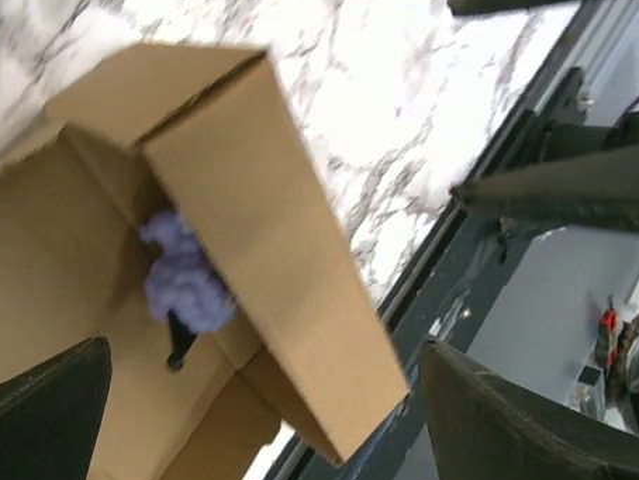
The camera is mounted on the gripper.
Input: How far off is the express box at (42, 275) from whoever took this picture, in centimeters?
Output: about 22.1 centimeters
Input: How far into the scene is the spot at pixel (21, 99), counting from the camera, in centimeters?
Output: about 20.4 centimeters
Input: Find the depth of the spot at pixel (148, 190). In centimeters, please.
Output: about 25.1 centimeters
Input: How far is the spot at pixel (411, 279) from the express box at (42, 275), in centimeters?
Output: about 29.5 centimeters
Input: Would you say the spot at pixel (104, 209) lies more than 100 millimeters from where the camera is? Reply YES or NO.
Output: YES
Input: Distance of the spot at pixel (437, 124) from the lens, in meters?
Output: about 0.424 meters
